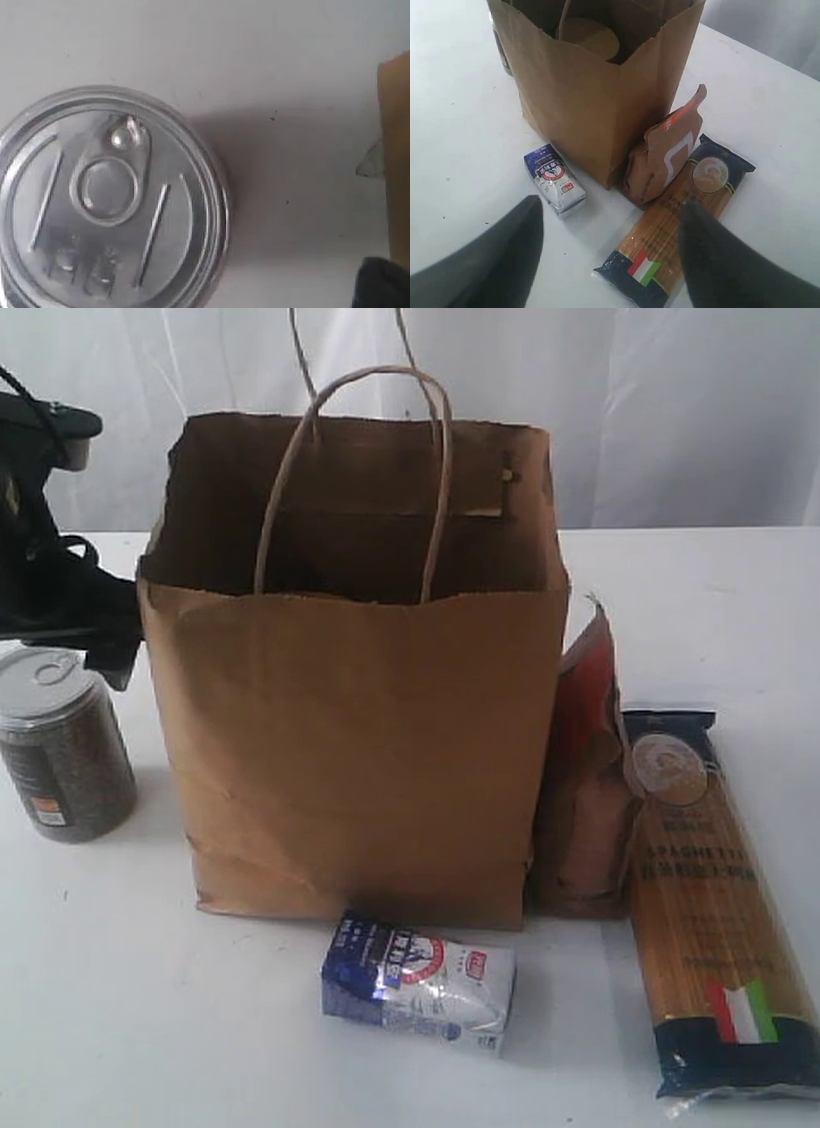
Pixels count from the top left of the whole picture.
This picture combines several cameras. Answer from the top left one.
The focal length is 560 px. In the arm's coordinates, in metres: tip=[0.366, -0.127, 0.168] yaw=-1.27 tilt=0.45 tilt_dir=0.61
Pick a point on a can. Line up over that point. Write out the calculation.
Can: at (101, 222)
Where the gripper would land: (155, 275)
Offset right in the picture ≈ -0.015 m
Offset up in the picture ≈ 0.014 m
Picture right, in the arm's axes = (cos(yaw), sin(yaw)) = (cos(-1.27), sin(-1.27)) = (0.296, -0.955)
Picture up, in the arm's axes = (-sin(yaw), cos(yaw)) = (0.955, 0.296)
Move = offset right × picture right + offset up × picture up = -0.015 × (0.296, -0.955) + 0.014 × (0.955, 0.296) = (0.009, 0.018) m
Goal = tip + move = (0.366, -0.127) + (0.009, 0.018) = (0.375, -0.109) m
Length of the move = √(0.009² + 0.018²) = 0.02012 m
Lined up before the move (within 0.02 m)? 0.02012 ≥ 0.02, so no
